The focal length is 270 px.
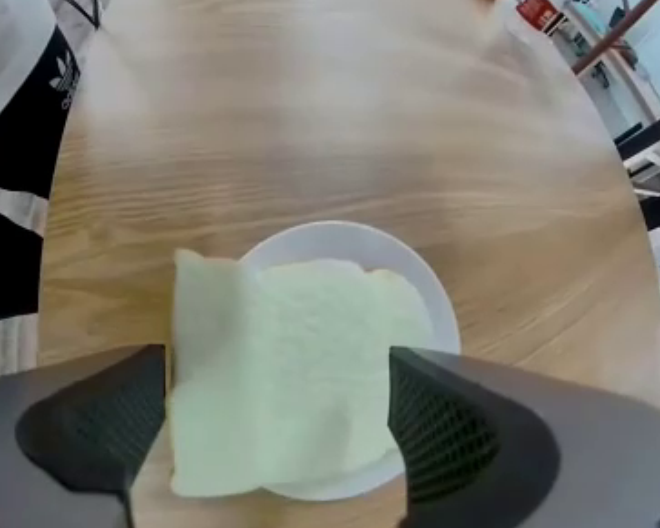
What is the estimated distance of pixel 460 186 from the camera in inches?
9.13

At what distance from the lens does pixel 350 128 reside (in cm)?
20.7

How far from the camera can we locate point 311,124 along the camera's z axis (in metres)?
0.197

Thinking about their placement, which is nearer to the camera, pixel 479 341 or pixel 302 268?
pixel 302 268

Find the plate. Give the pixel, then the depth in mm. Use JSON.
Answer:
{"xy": [322, 241], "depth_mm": 175}

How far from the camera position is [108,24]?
0.150 metres

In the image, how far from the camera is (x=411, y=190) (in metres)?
0.214

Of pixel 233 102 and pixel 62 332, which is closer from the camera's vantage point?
pixel 62 332

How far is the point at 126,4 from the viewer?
15.9cm

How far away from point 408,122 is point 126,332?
0.270 metres

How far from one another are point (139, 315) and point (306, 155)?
15.6 centimetres

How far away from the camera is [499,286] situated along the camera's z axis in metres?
0.225

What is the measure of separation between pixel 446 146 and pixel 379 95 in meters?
0.077

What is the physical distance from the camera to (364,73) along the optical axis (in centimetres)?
22.5

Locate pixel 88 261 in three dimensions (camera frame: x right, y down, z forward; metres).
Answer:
(-0.148, 0.004, 0.131)

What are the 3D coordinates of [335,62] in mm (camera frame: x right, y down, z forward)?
(13, -184, 218)

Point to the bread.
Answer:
(290,366)

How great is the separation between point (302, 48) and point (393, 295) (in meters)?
0.230

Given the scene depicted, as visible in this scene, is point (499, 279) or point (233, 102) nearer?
point (233, 102)
